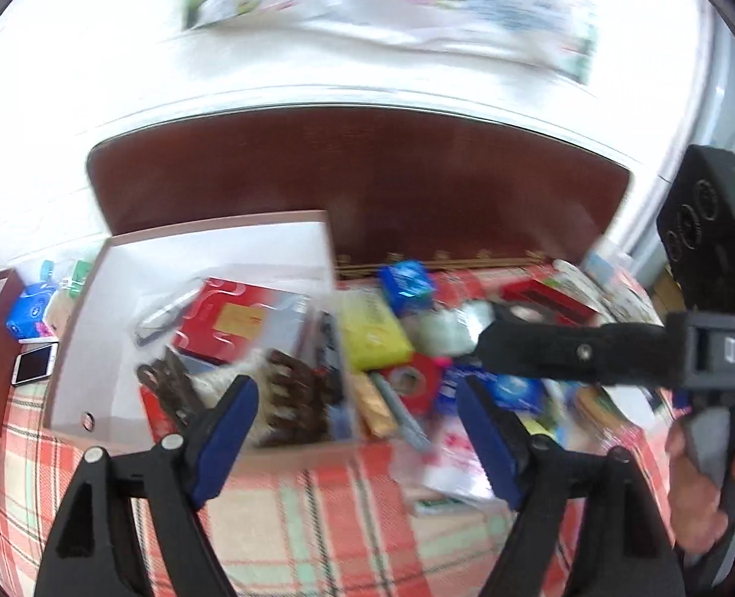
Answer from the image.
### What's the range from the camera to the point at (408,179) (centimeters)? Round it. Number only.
34

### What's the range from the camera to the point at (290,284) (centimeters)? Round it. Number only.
42

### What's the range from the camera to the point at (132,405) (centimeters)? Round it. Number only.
27

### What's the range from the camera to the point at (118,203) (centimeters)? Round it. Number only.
27

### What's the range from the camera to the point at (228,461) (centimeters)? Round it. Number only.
8

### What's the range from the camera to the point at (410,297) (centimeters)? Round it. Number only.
36

